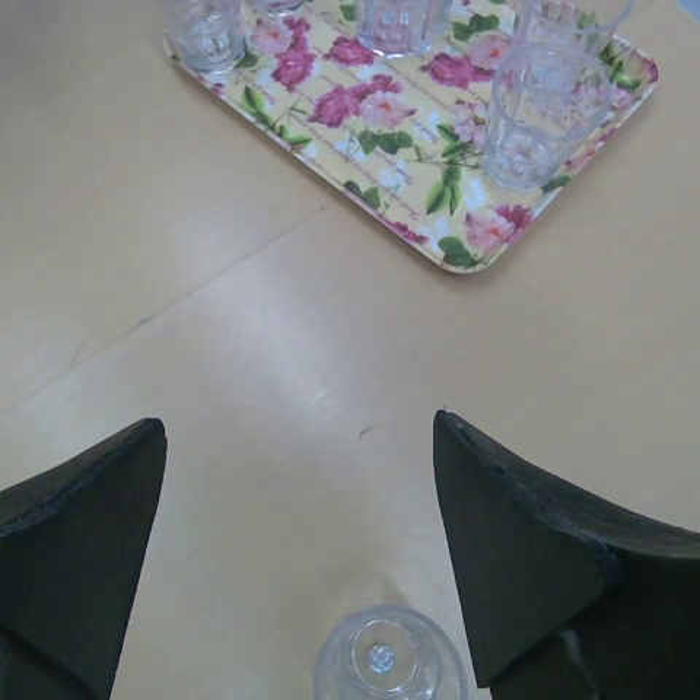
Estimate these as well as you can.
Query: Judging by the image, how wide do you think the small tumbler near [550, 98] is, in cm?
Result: Around 6.2 cm.
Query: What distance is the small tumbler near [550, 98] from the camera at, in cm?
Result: Around 38.2 cm.
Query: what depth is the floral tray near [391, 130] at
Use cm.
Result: Around 39.5 cm.
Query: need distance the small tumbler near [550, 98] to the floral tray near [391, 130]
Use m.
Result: Around 0.107 m.
